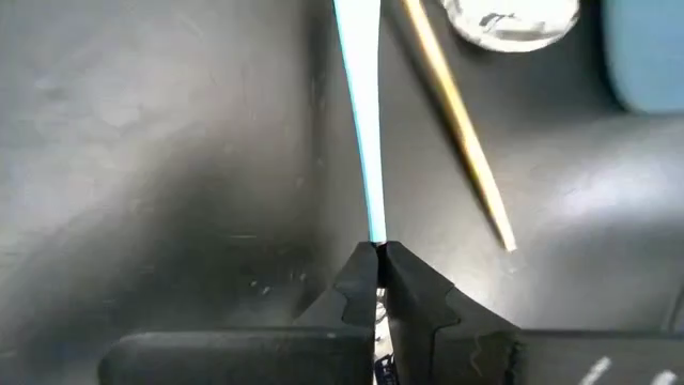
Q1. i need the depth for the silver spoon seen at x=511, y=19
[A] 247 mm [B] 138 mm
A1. B

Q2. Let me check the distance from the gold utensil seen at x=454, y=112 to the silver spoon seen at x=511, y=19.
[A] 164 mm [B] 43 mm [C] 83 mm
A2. B

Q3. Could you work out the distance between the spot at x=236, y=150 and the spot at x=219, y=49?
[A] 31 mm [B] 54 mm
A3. A

